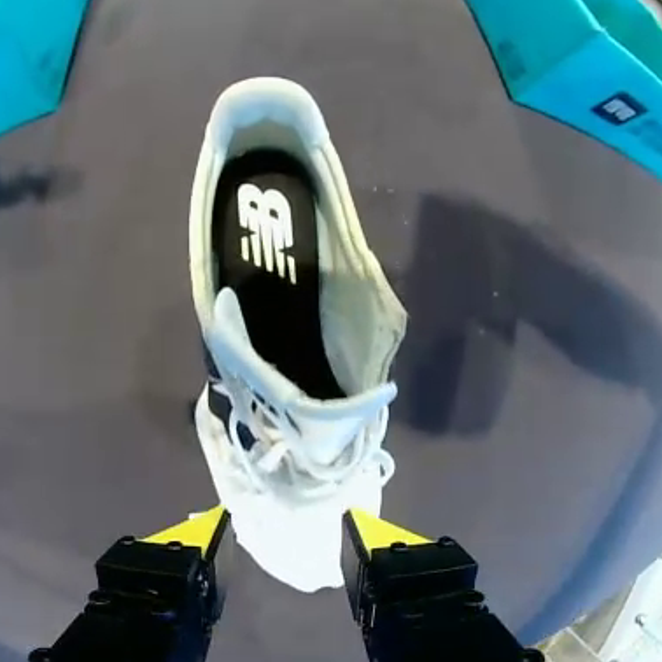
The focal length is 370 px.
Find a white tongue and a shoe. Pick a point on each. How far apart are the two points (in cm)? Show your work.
White tongue: pixel (226, 342), depth ~ 13.4 cm
Shoe: pixel (302, 316), depth ~ 20.5 cm
Difference in the image plane ~ 3.7 cm
Depth difference = 20.5 - 13.4 = 7.1 cm
Straight-line distance = sqrt(difference in the image plane**2 + depth difference**2) = sqrt(3.7**2 + 7.1**2) = 8.0 cm
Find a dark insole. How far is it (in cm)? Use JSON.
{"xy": [267, 233], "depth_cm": 19.6}
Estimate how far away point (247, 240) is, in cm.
19.6
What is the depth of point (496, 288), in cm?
25.1
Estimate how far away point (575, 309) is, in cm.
26.1
